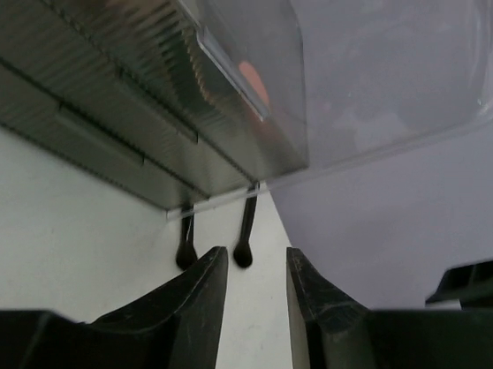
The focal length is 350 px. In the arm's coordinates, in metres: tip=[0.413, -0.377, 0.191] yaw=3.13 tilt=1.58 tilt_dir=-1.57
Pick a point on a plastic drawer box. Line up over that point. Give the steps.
Plastic drawer box: pixel (151, 106)
Where the gripper would land: (19, 322)
Gap right in the picture ~ -0.035 m, ignoring height (the point only appears right of the landing spot because of the viewpoint)
Gap up in the picture ~ 0.107 m
Picture right, in the arm's axes = (cos(yaw), sin(yaw)) = (cos(3.13), sin(3.13)) = (-1.000, 0.012)
Picture up, in the arm's axes = (-sin(yaw), cos(yaw)) = (-0.012, -1.000)
Move = gap right * picture right + gap up * picture up = -0.035 * (-1.000, 0.012) + 0.107 * (-0.012, -1.000) = (0.034, -0.107) m
New position = tip + move = (0.413, -0.377) + (0.034, -0.107) = (0.447, -0.484) m
Length of the move = sqrt(0.034**2 + (-0.107)**2) = 0.112 m
Lined up before the move (within 0.02 m)? 0.112 >= 0.02, so no
